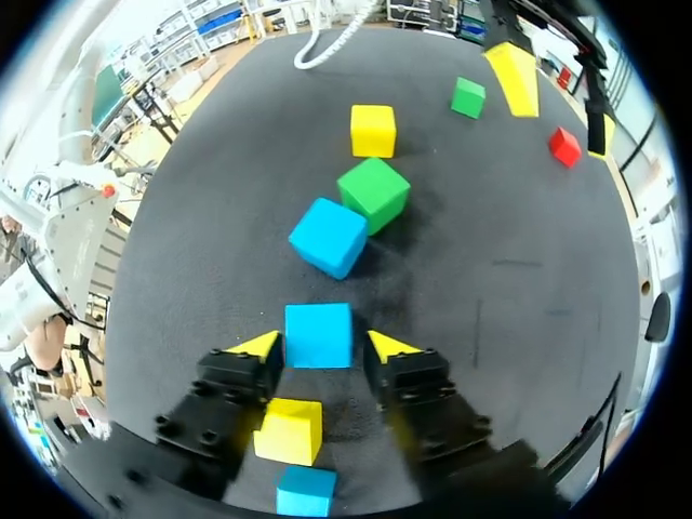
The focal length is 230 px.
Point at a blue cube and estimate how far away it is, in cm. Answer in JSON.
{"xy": [319, 332], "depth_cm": 9.8}
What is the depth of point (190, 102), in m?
1.787
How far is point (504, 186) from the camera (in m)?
0.141
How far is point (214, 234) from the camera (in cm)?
16.0
